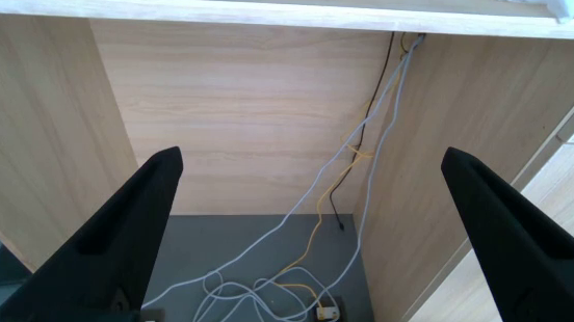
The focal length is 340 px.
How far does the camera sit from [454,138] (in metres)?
0.66

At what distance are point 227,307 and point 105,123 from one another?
647 mm

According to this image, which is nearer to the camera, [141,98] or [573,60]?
[573,60]

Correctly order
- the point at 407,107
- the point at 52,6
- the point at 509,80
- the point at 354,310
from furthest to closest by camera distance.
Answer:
the point at 354,310 → the point at 407,107 → the point at 509,80 → the point at 52,6

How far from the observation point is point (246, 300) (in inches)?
42.78

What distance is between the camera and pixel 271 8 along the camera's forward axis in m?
0.27

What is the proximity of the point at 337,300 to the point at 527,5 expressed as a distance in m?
1.00

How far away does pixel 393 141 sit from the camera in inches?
37.04

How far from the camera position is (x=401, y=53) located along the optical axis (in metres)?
0.85

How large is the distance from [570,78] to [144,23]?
0.79 m

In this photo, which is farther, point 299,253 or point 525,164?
point 299,253

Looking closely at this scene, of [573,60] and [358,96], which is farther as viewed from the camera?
[358,96]

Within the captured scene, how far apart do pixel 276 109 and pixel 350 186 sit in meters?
0.42

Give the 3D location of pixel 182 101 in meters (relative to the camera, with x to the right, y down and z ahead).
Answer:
(-0.281, -0.159, 0.937)

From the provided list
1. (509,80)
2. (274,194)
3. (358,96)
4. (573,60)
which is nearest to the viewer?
(573,60)

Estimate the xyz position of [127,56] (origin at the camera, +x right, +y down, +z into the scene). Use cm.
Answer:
(-38.3, -25.0, 84.0)

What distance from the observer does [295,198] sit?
1.25m

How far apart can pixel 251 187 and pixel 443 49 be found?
733 mm

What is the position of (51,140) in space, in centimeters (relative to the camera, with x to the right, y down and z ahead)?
(-43.7, -3.7, 64.6)

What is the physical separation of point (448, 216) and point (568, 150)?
282 mm

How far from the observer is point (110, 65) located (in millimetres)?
853

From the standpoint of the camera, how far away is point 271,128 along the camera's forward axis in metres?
1.02

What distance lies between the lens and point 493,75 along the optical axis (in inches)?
22.00
